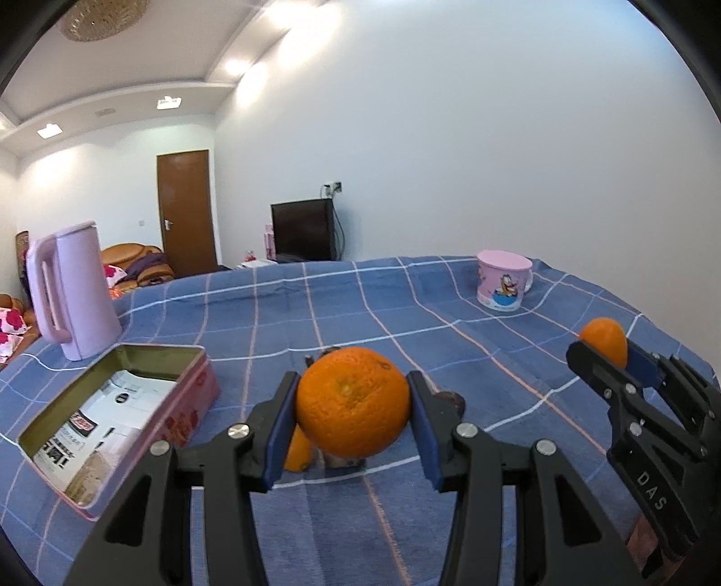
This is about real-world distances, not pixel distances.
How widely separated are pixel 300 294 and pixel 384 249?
46.96 inches

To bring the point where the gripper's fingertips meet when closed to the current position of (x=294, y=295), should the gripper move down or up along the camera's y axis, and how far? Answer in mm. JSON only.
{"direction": "up", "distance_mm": 55}

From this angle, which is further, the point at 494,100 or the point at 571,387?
the point at 494,100

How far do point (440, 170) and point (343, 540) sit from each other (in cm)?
136.3

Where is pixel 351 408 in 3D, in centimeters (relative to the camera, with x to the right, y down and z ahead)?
(0.0, 3.5, 9.1)

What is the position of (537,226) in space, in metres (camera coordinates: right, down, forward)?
(0.742, -0.329, 0.888)

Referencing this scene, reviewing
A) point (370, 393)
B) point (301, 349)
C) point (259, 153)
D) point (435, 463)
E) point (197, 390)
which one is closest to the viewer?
point (435, 463)

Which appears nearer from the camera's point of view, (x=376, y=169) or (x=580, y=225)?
(x=580, y=225)

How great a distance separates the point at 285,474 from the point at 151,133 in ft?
15.562

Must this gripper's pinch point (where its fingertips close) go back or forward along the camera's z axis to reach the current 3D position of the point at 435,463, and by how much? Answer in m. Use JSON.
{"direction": "back", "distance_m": 0.061}

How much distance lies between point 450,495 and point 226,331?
1.170 ft

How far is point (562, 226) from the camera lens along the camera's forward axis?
2.641 ft

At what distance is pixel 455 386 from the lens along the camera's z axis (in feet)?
0.803

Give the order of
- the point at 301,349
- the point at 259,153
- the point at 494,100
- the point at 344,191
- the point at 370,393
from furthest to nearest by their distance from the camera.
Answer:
1. the point at 259,153
2. the point at 344,191
3. the point at 494,100
4. the point at 301,349
5. the point at 370,393

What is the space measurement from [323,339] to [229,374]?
129 mm

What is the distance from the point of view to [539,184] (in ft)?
2.707

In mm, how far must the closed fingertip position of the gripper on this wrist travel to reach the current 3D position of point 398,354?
187

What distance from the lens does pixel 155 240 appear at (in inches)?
126.99

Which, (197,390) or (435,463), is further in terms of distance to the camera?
(197,390)

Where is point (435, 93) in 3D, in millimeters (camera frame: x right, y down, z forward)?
(402, -1039, 993)

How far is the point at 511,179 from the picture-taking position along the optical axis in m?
0.911

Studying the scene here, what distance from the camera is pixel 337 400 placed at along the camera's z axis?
93 millimetres

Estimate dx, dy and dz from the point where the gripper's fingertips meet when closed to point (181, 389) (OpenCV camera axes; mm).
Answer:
(-140, 32, 57)

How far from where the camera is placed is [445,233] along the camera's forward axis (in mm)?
1241

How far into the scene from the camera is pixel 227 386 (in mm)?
257

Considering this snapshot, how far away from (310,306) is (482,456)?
0.393m

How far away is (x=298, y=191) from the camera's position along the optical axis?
6.713ft
